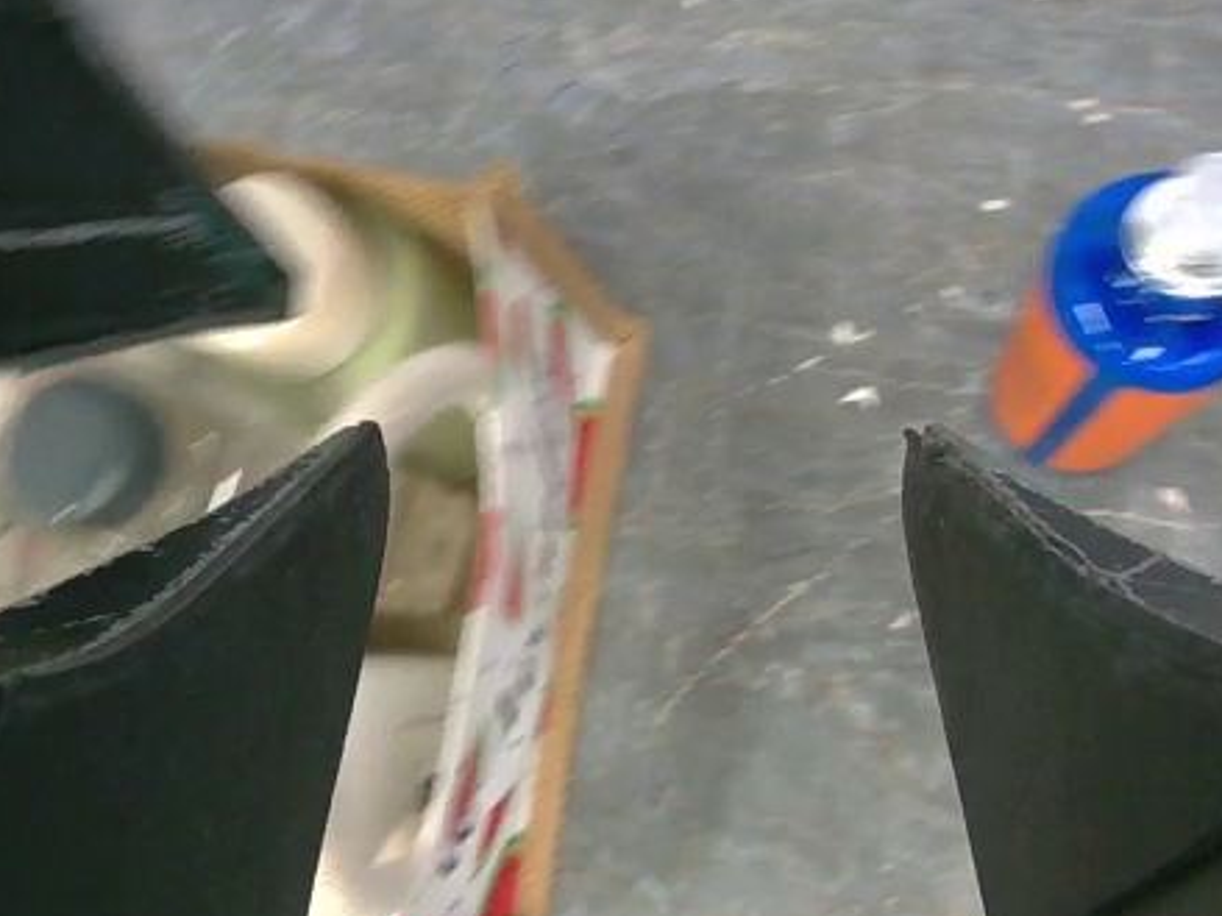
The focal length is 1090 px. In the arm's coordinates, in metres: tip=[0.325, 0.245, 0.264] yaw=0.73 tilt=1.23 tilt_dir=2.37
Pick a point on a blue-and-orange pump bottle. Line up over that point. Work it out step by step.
Blue-and-orange pump bottle: at (1164, 290)
Where the gripper would land: (772, 616)
Gap right in the image ≈ 0.100 m
Gap up in the image ≈ 0.055 m
Image right, in the arm's axes = (cos(yaw), sin(yaw)) = (cos(0.73), sin(0.73)) = (0.745, 0.667)
Image up, in the arm's axes = (-sin(yaw), cos(yaw)) = (-0.667, 0.745)
Move = gap right · image right + gap up · image up = 0.100 · (0.745, 0.667) + 0.055 · (-0.667, 0.745) = (0.038, 0.108) m
Target = tip + move = (0.325, 0.245) + (0.038, 0.108) = (0.363, 0.353) m
Distance to move = √(0.038² + 0.108²) = 0.114 m
Already lined up (within 0.02 m)? 0.114 ≥ 0.02, so no
